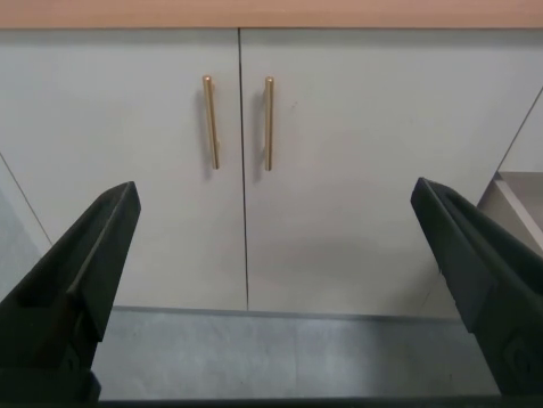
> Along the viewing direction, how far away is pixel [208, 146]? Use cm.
It's roughly 48.9cm from the lens.
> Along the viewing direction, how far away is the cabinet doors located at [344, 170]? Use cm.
It's roughly 51.7cm from the lens.
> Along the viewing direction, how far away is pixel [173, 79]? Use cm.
It's roughly 42.9cm from the lens.
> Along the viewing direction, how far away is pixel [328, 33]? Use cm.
It's roughly 39.4cm from the lens.
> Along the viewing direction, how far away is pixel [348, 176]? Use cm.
It's roughly 52.3cm from the lens.
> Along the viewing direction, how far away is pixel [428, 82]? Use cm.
It's roughly 43.5cm from the lens.
